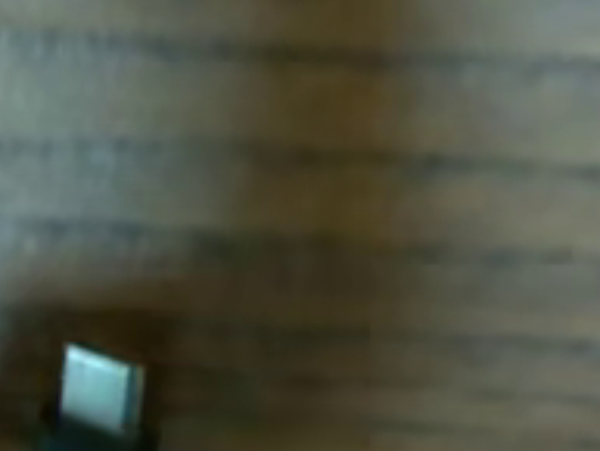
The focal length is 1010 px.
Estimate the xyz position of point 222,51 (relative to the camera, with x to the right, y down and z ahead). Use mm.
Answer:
(-7, -16, 90)

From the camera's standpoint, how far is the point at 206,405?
99mm

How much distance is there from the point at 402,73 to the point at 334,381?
3.0 centimetres

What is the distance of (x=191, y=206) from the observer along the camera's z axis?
0.09 m

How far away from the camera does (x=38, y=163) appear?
92 millimetres

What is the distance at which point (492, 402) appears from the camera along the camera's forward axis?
10.1cm

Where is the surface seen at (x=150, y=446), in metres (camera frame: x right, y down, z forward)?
(-0.015, 0.022, 0.098)

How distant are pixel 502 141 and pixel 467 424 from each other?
2.8 centimetres

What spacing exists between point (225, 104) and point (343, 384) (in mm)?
29

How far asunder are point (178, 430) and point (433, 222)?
1.26 inches

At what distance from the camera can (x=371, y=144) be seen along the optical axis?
0.09 m

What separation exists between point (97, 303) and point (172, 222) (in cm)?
1.1

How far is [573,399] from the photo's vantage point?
101 mm

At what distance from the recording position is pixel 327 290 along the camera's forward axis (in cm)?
9.7

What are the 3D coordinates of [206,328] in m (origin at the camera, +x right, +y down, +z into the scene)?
(-0.009, 0.010, 0.097)

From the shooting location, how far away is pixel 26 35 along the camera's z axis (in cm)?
8.9

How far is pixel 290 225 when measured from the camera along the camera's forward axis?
0.10 metres

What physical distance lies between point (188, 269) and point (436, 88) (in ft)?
0.09
